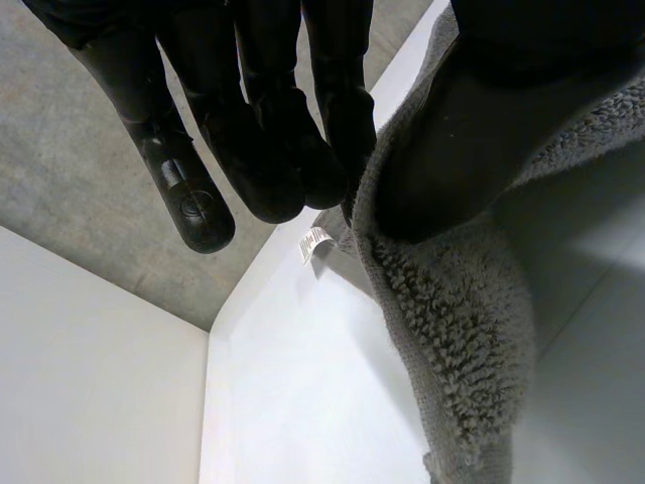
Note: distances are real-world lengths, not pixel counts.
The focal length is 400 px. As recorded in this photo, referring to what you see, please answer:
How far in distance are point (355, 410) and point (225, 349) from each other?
335 mm

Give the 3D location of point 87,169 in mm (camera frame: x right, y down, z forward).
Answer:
(-352, -112, 584)

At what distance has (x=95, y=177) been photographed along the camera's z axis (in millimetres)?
589

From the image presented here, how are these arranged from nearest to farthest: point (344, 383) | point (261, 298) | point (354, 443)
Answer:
point (354, 443) < point (344, 383) < point (261, 298)

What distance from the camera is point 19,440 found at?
0.321 meters

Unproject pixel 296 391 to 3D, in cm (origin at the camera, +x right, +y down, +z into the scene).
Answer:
(-2.0, 11.2, 30.3)

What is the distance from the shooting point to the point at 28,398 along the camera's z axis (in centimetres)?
35.7

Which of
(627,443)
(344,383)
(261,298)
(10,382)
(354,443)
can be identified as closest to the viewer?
(627,443)

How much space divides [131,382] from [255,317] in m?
0.157

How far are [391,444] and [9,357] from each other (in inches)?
15.33

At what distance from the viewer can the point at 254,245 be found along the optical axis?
2.209ft

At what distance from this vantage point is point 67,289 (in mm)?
534

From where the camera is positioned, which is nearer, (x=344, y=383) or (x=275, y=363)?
(x=344, y=383)

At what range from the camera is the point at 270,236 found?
670mm

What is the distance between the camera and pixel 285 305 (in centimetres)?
42.6

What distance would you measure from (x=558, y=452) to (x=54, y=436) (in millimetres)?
387

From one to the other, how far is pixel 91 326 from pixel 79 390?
0.119m

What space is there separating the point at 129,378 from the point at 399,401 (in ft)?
1.210

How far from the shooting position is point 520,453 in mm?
137

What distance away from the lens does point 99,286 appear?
23.35 inches

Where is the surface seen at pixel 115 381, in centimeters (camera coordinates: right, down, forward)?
(-23.1, 15.1, 43.6)

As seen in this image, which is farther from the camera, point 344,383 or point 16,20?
point 16,20
